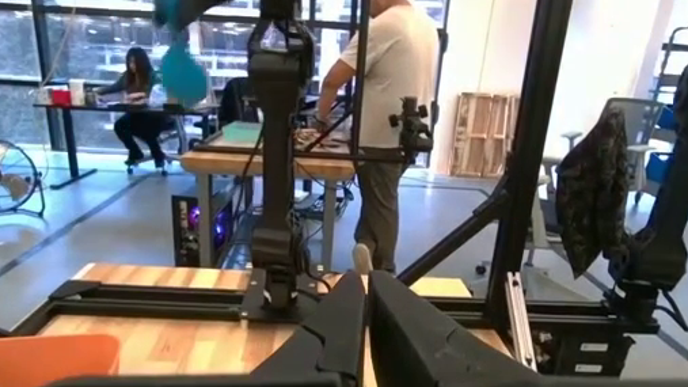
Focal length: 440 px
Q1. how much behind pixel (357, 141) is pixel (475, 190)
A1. The camera's distance to pixel (475, 190) is greater than its distance to pixel (357, 141) by 2.68 m.

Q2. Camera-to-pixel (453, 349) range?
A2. The camera sees pixel (453, 349) at a depth of 0.07 m.

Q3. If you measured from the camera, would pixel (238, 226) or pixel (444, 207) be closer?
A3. Comparing how far pixel (238, 226) and pixel (444, 207) are from the camera, the nearer is pixel (238, 226).

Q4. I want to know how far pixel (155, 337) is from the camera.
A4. In camera coordinates, pixel (155, 337) has a depth of 0.65 m.

